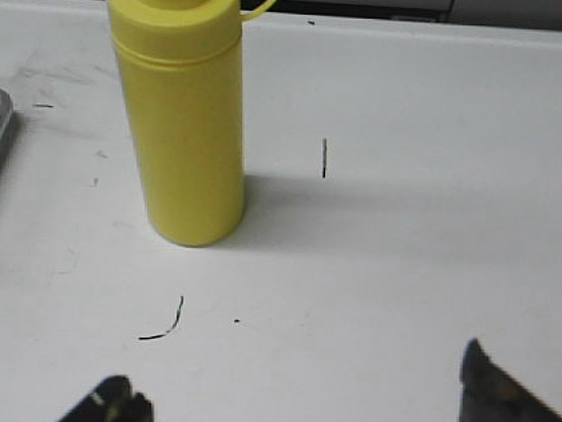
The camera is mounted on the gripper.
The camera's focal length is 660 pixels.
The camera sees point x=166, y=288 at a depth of 15.6 in.
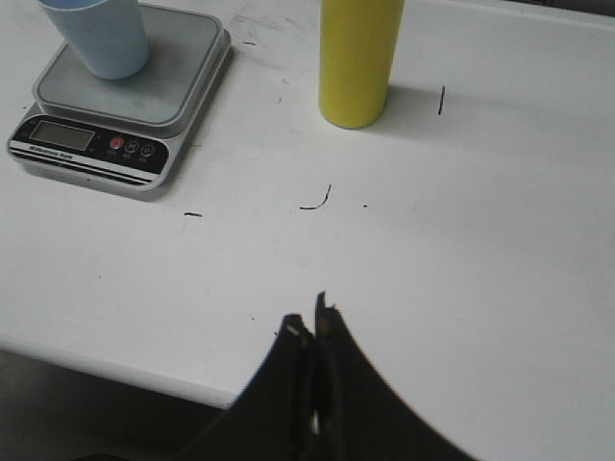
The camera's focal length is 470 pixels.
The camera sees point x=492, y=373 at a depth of 13.3 in.
